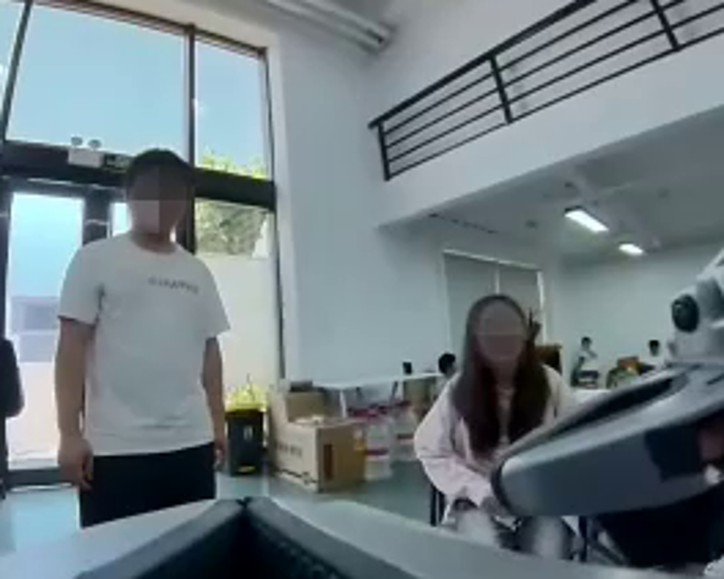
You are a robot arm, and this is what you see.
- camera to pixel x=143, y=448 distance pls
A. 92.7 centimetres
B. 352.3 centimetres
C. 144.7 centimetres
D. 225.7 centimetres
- A
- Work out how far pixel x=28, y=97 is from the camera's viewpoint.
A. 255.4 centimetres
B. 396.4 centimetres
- A
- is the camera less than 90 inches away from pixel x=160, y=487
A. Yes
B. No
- A
